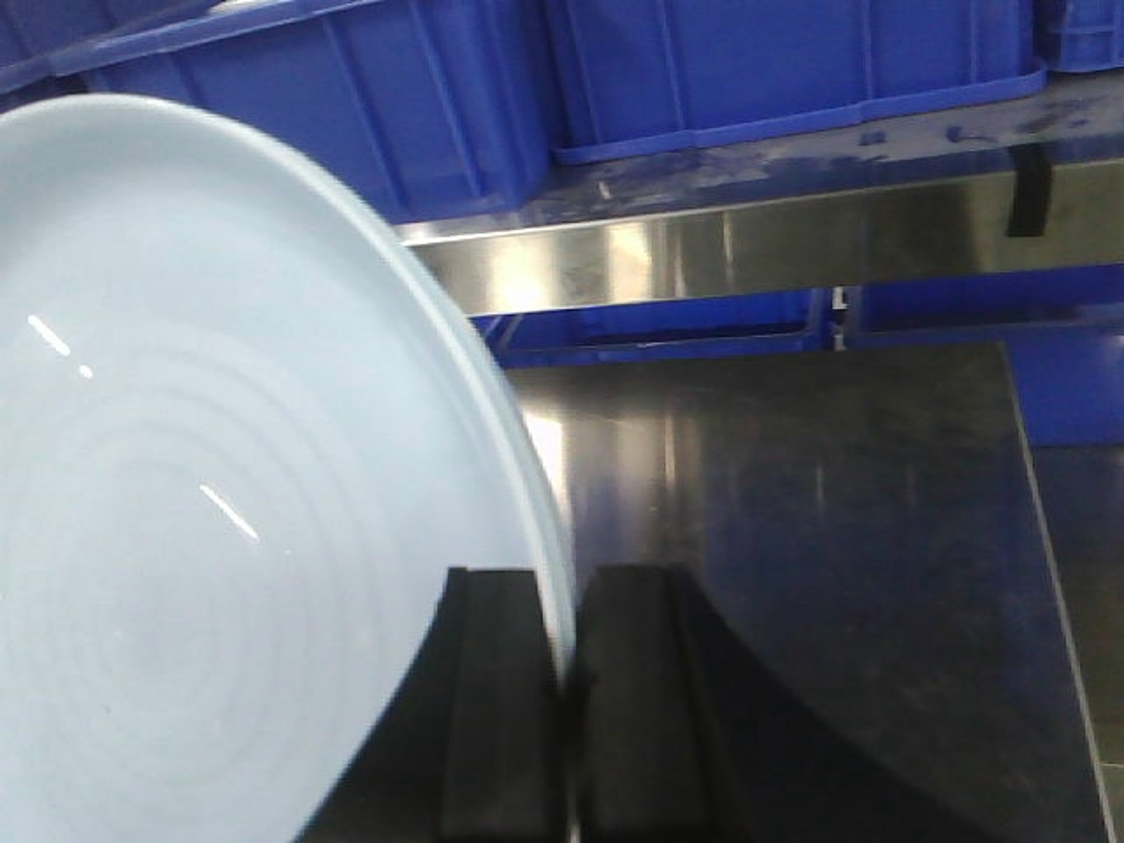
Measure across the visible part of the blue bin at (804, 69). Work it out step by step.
True span ≈ 32.4 cm
Edge pixels: (562, 82), (1034, 58)
Span in the image = √((1034 - 562)² + (82 - 58)²) = 473 px
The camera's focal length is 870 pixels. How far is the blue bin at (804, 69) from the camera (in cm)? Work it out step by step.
Distance = focal length · true span / span in the image = 870 · 32.4 / 473 = 59.6 cm
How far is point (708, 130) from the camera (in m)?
0.642
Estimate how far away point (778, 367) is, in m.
0.537
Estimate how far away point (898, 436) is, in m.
0.464
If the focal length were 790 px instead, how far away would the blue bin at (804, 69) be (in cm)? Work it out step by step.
Distance = focal length · true span / span in the image = 790 · 32.4 / 473 = 54.1 cm
